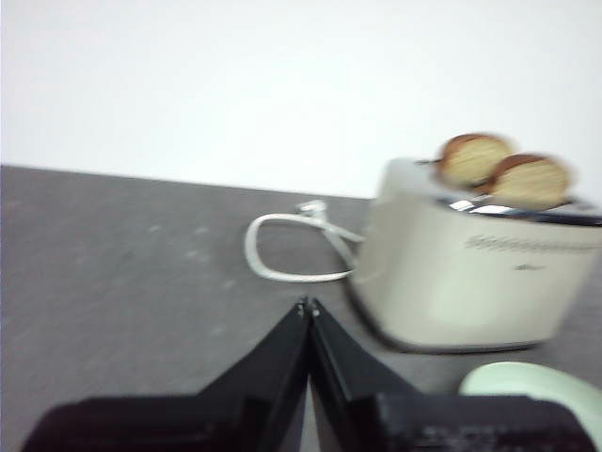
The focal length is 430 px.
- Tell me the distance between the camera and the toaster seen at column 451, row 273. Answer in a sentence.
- Measured from the camera, the toaster seen at column 451, row 273 is 41.5 centimeters away.
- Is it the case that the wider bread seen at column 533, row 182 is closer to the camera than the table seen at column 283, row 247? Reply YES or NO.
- YES
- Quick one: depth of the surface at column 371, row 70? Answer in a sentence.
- Relative to the camera, the surface at column 371, row 70 sits at a depth of 80.9 centimeters.
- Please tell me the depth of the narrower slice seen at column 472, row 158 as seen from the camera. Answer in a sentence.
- Measured from the camera, the narrower slice seen at column 472, row 158 is 49.1 centimeters away.
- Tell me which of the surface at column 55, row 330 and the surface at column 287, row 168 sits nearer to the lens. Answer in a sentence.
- Of the surface at column 55, row 330 and the surface at column 287, row 168, the shallower in depth is the surface at column 55, row 330.
